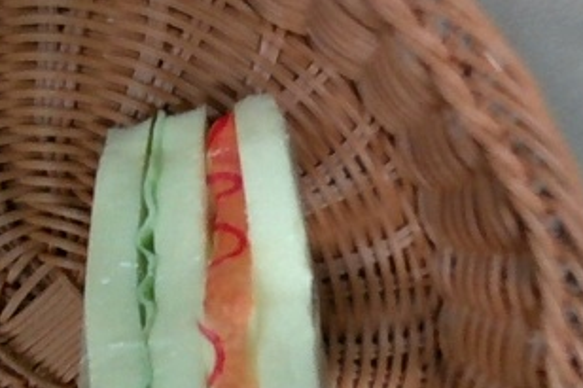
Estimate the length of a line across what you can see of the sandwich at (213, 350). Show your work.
True span: about 5.0 cm
Opposite edges: (84, 354), (319, 347)
Span in the image = sqrt((319 - 84)^2 + (354 - 347)^2) = 235 px
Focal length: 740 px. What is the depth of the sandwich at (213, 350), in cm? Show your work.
Distance from the camera = focal length * true span / span in the image = 740 * 5.0 / 235 = 15.7 cm
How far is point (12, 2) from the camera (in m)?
0.187
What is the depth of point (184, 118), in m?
0.177
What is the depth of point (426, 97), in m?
0.173
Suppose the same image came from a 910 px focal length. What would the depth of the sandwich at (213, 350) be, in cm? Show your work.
Distance from the camera = focal length * true span / span in the image = 910 * 5.0 / 235 = 19.4 cm
